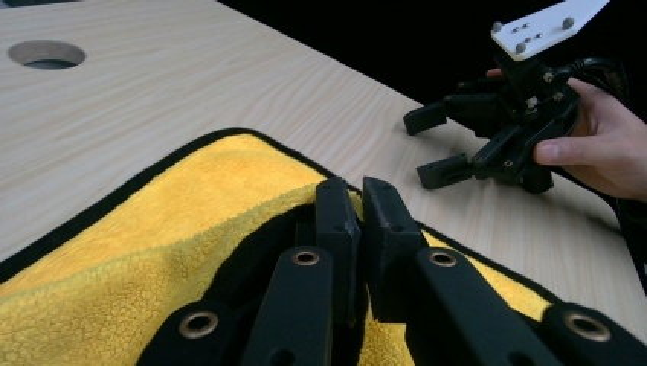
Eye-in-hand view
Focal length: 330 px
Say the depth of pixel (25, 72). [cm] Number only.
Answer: 24.7
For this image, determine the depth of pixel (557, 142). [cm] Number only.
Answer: 24.5
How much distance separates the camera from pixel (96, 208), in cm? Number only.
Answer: 18.1
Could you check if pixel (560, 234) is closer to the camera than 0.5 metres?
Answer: yes
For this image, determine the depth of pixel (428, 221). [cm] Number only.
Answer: 25.8
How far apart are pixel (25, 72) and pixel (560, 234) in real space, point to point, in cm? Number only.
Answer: 45.9
